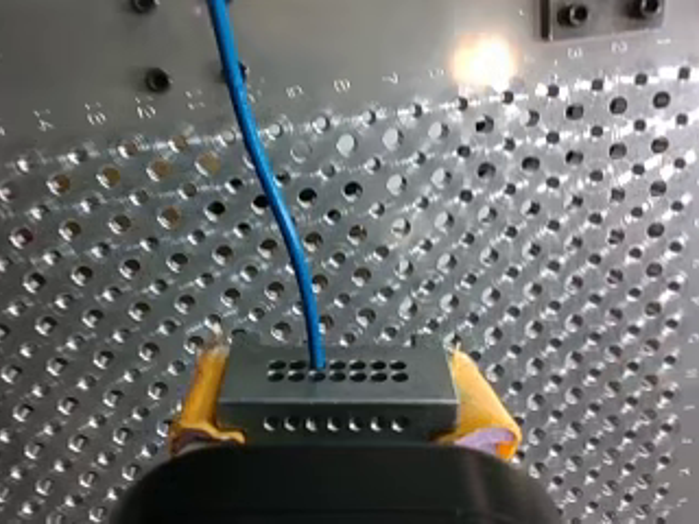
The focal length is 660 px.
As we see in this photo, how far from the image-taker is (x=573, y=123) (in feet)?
0.965

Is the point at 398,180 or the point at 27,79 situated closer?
the point at 27,79

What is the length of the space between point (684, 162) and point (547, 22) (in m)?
0.094

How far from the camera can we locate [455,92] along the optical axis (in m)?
0.282

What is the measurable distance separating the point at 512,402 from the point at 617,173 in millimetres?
120

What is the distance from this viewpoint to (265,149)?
277 millimetres

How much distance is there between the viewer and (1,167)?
26.3 cm

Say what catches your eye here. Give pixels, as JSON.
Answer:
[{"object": "dark connector", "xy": [339, 391]}, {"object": "blue cable", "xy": [269, 186]}]

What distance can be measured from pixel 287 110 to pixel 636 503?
27.9 centimetres

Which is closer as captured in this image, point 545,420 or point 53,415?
point 53,415

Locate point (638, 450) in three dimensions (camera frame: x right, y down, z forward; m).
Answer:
(0.152, 0.100, 0.350)

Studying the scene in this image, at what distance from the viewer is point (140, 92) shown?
263 millimetres

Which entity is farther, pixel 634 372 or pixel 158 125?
pixel 634 372

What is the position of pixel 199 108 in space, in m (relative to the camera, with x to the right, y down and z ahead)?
(-0.061, -0.063, 0.268)

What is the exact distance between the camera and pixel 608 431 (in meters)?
0.343

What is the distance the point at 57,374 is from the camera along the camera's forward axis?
29.1 cm

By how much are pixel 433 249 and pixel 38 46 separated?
18.2 cm

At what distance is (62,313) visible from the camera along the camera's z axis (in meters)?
0.283
